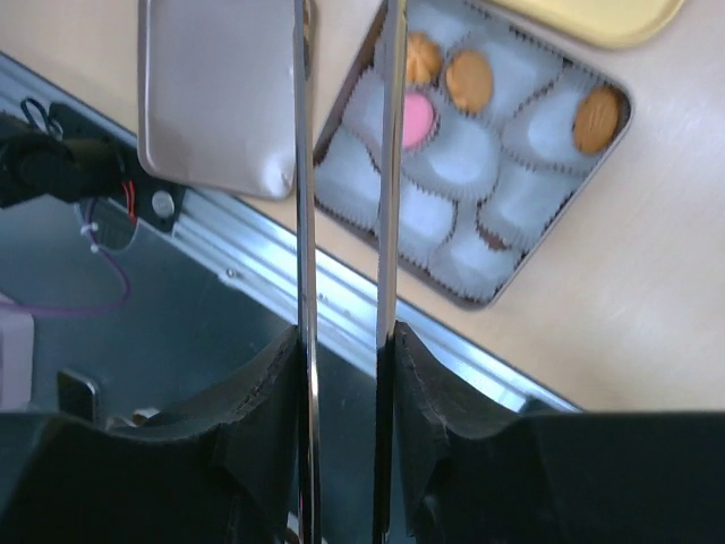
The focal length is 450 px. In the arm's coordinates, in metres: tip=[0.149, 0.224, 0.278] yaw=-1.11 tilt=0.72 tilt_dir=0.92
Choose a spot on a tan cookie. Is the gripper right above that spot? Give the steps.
Tan cookie: at (469, 78)
Going straight down, the gripper lands at: (466, 232)
Gap right in the image ≈ 0.001 m
Gap up in the image ≈ 0.114 m
Image right, in the arm's axes = (cos(yaw), sin(yaw)) = (cos(-1.11), sin(-1.11)) = (0.445, -0.896)
Image up, in the arm's axes = (-sin(yaw), cos(yaw)) = (0.896, 0.445)
Move = gap right × image right + gap up × image up = 0.001 × (0.445, -0.896) + 0.114 × (0.896, 0.445) = (0.103, 0.050) m
New position = tip + move = (0.149, 0.224) + (0.103, 0.050) = (0.252, 0.274) m
Distance to move = √(0.103² + 0.050²) = 0.114 m
Lined up (within 0.02 m)? 0.114 ≥ 0.02, so no
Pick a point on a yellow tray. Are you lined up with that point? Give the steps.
Yellow tray: at (607, 23)
Going straight down, the gripper lands at: (466, 232)
Gap right in the image ≈ 0.089 m
Gap up in the image ≈ 0.146 m
Image right, in the arm's axes = (cos(yaw), sin(yaw)) = (cos(-1.11), sin(-1.11)) = (0.445, -0.896)
Image up, in the arm's axes = (-sin(yaw), cos(yaw)) = (0.896, 0.445)
Move = gap right × image right + gap up × image up = 0.089 × (0.445, -0.896) + 0.146 × (0.896, 0.445) = (0.170, -0.015) m
New position = tip + move = (0.149, 0.224) + (0.170, -0.015) = (0.319, 0.209) m
Distance to move = √(0.170² + (-0.015)²) = 0.171 m
Lined up (within 0.02 m)? 0.171 ≥ 0.02, so no
